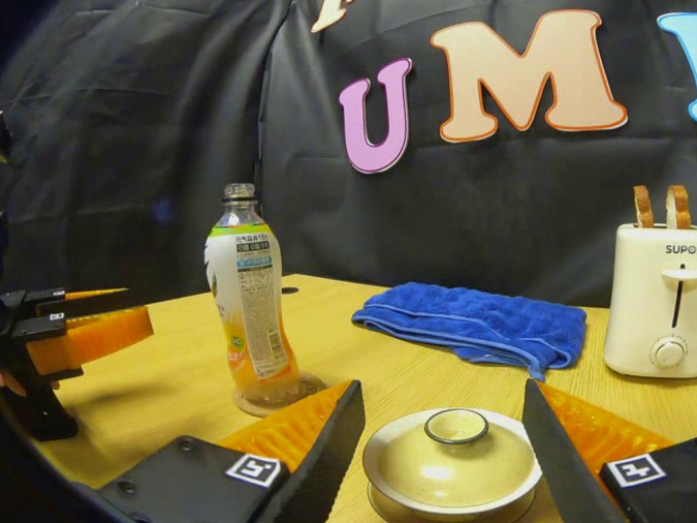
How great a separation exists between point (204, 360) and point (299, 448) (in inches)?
14.56

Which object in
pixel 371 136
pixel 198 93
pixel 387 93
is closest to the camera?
pixel 387 93

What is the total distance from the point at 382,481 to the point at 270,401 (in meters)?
0.183

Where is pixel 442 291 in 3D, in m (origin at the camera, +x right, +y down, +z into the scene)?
(0.149, 0.057, 0.509)

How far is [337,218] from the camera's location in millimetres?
952

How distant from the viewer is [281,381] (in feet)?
0.920

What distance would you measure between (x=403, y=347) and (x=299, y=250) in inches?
25.83

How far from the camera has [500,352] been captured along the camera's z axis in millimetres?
322

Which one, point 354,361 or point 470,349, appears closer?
point 470,349

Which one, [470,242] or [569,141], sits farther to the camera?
[470,242]

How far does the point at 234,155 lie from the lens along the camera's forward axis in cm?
100.0

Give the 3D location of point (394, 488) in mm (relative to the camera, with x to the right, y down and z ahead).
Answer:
(11, 116, 116)

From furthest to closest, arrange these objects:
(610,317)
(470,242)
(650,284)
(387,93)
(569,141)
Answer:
(387,93) > (470,242) > (569,141) > (610,317) > (650,284)

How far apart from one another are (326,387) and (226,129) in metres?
0.982

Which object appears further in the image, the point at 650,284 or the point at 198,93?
the point at 198,93

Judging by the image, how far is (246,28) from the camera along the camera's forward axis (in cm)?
92.7

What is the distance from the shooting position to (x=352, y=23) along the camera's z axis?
0.795 metres

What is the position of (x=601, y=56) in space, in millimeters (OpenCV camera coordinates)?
(420, -432, 350)

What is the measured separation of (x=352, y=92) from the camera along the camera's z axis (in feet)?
2.764

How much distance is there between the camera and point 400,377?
0.332m

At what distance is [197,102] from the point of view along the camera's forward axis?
2.941ft

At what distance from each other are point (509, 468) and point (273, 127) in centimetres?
111.9

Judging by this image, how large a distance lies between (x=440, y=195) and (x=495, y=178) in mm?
139
